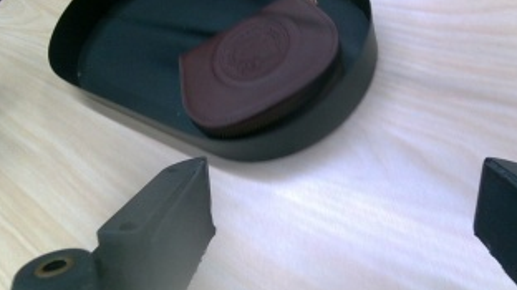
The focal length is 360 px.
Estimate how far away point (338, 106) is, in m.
0.206
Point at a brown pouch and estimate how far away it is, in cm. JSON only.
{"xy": [264, 67], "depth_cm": 22.1}
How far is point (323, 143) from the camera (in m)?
0.219
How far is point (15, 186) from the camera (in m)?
0.285
